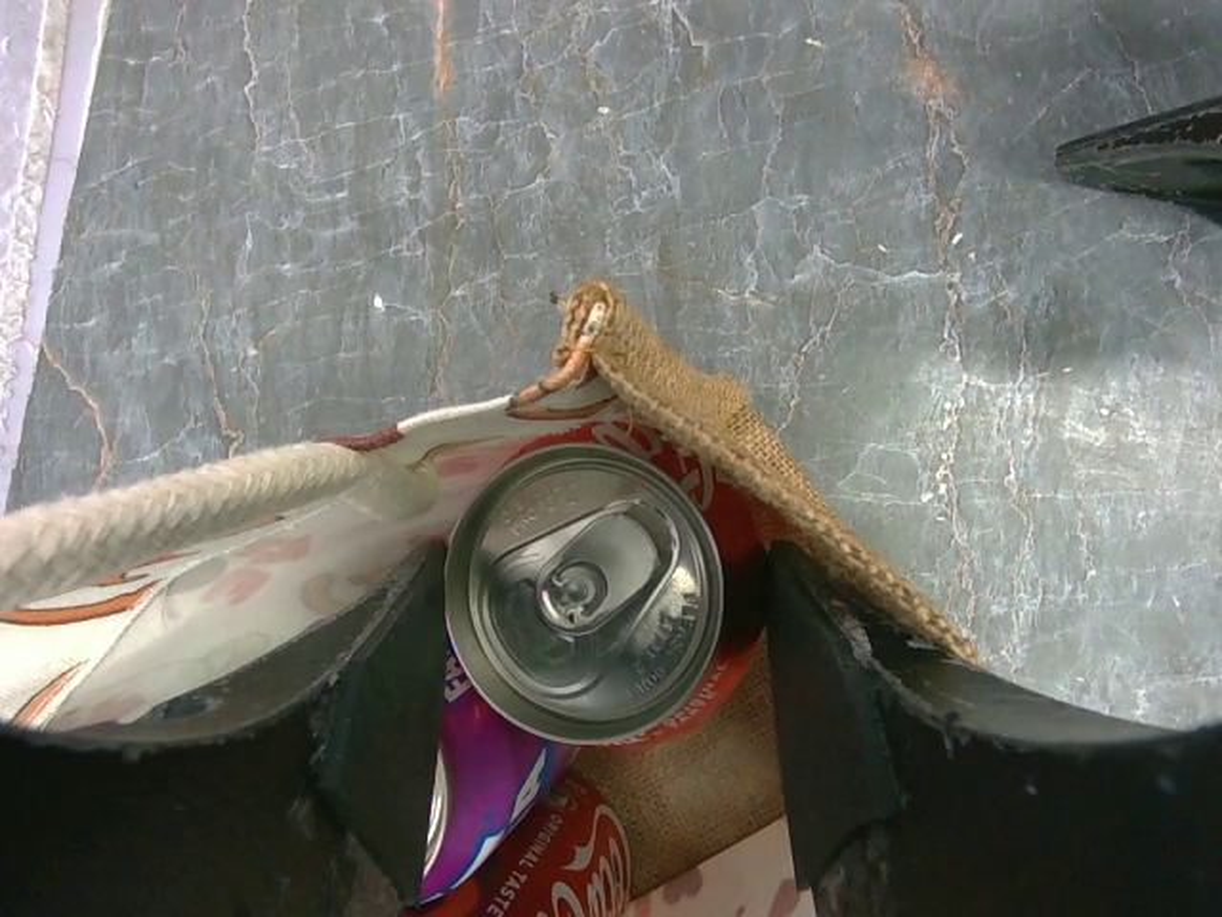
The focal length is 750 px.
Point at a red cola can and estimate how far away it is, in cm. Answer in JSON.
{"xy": [604, 612], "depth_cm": 12.2}
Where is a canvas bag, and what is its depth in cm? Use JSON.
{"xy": [155, 587], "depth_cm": 15.2}
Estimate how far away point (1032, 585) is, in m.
0.22
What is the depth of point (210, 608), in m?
0.17
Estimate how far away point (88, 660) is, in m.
0.15
